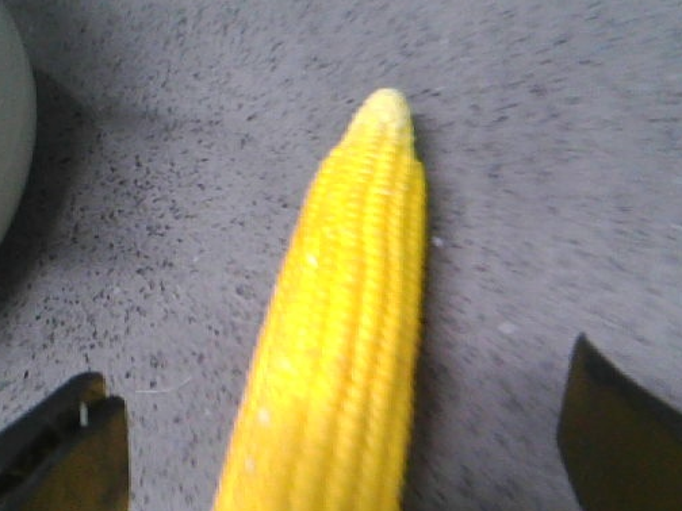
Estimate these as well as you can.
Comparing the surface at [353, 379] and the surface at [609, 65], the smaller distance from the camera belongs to the surface at [353, 379].
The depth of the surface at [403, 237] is 21 cm.
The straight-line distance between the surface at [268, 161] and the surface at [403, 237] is 9 cm.
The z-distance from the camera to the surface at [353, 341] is 19 cm.
